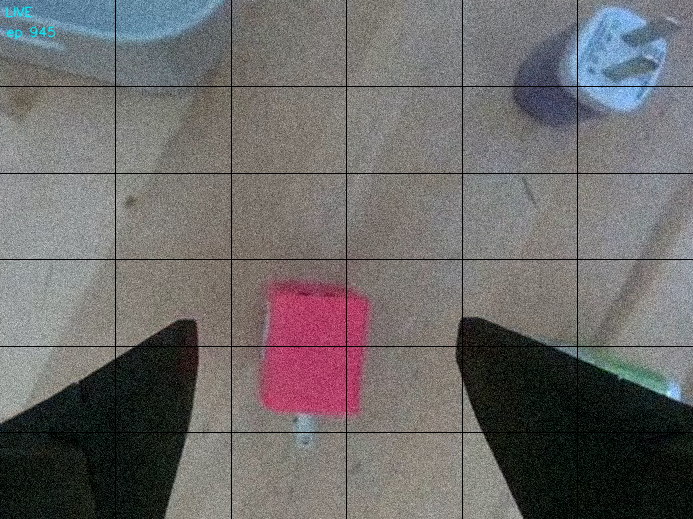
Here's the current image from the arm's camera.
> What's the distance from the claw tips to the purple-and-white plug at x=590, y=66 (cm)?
13.0cm.
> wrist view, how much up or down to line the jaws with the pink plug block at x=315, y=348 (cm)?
Down by 2.9cm.
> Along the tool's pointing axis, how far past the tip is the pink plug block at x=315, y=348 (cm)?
4.3cm.
